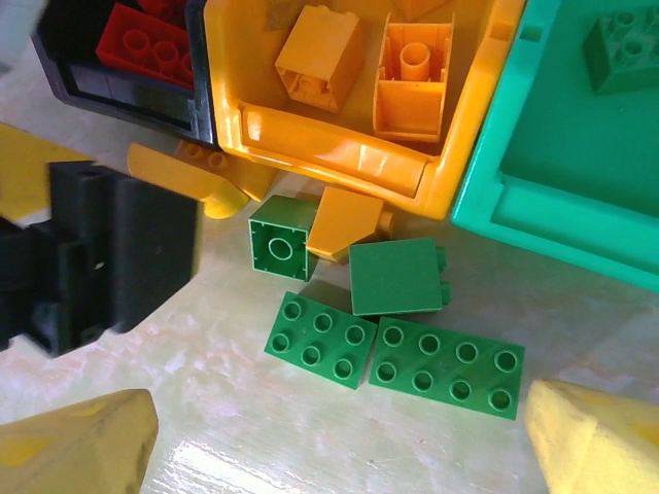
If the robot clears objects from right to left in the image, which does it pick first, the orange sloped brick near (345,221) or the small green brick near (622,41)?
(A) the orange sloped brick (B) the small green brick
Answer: B
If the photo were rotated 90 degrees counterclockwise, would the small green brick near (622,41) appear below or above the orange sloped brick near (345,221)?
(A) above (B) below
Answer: A
